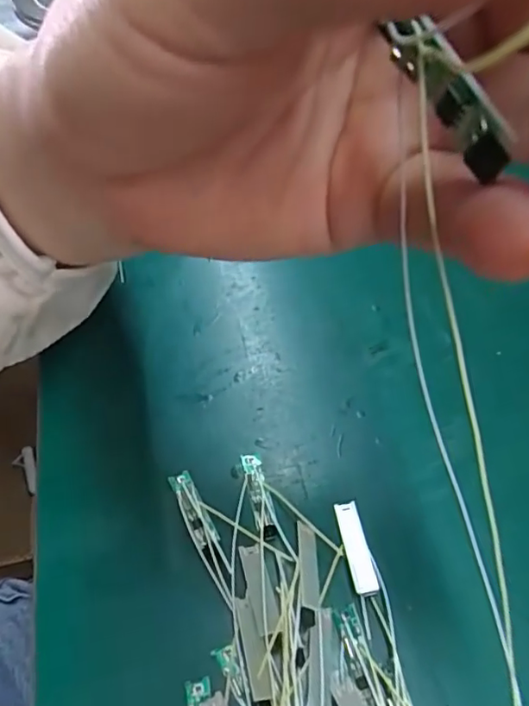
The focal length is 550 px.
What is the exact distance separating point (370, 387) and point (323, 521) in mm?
66

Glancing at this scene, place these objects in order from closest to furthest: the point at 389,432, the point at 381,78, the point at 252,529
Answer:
the point at 381,78 → the point at 252,529 → the point at 389,432

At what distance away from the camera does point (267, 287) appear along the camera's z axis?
286 mm

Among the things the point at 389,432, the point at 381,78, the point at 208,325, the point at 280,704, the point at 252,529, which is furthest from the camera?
the point at 208,325

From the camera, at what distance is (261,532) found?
21.1 cm

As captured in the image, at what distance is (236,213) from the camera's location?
0.124 meters

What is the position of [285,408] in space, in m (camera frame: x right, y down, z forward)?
(0.009, 0.025, 0.246)

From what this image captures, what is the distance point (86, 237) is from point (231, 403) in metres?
0.116

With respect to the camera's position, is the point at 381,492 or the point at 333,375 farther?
the point at 333,375

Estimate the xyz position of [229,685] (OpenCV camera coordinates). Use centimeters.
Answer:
(-1.2, 11.0, 18.2)

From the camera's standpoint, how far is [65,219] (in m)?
0.151

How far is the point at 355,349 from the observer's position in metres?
0.264

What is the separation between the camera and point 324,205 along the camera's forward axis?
11.9cm

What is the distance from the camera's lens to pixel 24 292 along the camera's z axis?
194 millimetres

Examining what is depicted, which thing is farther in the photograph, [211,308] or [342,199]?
[211,308]

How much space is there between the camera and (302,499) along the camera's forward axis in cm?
22.2

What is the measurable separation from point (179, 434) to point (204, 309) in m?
0.069

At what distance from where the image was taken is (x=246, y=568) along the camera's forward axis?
0.203m

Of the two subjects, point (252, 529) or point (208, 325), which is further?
point (208, 325)

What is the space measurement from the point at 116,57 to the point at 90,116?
0.049 feet

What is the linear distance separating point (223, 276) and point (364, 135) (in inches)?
7.22

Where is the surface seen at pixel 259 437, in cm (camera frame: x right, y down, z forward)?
(-0.2, 3.6, 23.7)

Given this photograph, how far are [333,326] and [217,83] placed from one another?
0.619ft
